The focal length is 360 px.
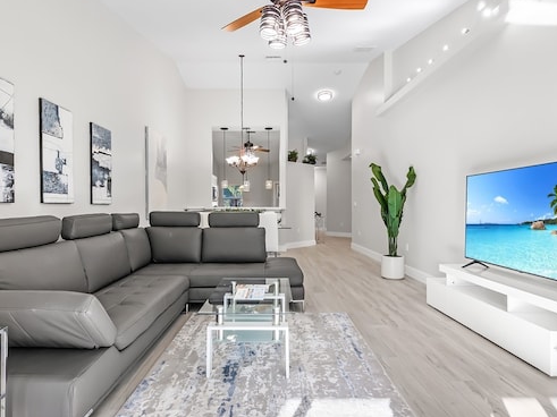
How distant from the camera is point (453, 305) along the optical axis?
3.40 meters

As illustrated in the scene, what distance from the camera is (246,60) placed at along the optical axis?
6.61 metres

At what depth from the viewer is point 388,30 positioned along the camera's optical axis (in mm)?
5097

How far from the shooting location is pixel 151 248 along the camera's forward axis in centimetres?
412

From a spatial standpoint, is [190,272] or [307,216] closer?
[190,272]

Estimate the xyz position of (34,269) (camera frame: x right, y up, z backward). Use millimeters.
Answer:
(-1546, -385, -2209)

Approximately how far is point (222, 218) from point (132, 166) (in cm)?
156

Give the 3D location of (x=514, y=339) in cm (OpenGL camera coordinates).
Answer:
(167, -93, -263)

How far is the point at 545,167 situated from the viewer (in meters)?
2.74

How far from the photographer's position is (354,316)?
11.5 feet

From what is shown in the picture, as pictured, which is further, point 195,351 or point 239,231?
point 239,231

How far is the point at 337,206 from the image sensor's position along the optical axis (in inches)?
480

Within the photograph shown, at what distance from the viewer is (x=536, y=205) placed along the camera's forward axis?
2821 millimetres

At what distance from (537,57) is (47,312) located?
392cm

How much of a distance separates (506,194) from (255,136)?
7.88m

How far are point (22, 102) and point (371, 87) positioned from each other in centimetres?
584

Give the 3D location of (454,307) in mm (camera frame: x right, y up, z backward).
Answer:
(1613, -915, -3383)

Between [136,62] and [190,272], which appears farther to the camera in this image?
[136,62]

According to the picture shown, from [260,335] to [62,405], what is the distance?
1097mm

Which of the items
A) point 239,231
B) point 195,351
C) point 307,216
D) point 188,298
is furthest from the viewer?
point 307,216

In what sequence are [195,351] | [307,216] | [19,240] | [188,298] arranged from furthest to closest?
[307,216] > [188,298] > [195,351] > [19,240]

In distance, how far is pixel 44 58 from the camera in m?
3.00

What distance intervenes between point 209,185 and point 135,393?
5962mm
